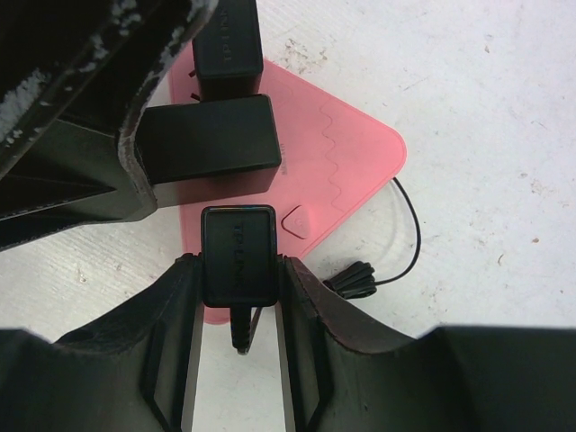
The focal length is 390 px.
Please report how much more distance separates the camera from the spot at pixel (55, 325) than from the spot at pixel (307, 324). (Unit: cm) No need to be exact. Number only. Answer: 13
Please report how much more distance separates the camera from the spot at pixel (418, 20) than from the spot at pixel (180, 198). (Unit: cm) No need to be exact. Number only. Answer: 9
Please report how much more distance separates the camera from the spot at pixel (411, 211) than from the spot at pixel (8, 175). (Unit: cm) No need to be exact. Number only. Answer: 17
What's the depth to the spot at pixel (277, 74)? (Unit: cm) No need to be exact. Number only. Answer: 20
